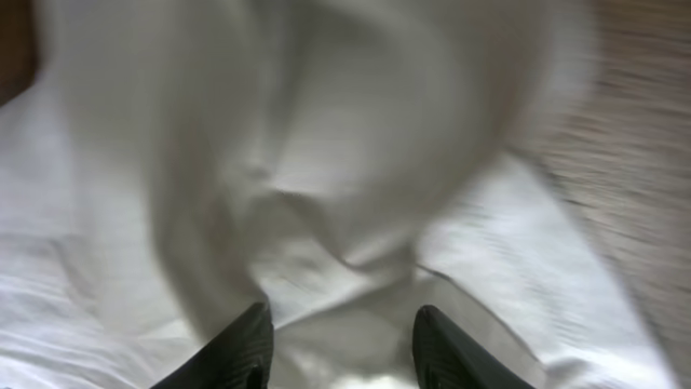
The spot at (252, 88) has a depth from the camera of 9 centimeters.
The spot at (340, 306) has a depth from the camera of 13 centimeters.
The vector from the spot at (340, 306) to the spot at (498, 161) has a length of 8 centimeters.
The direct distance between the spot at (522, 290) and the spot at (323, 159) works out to 7 centimeters.
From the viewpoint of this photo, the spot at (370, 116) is 8 centimeters away.
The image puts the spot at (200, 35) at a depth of 8 centimeters.
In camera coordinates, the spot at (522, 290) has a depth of 10 centimeters.
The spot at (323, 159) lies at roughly 9 centimeters from the camera.
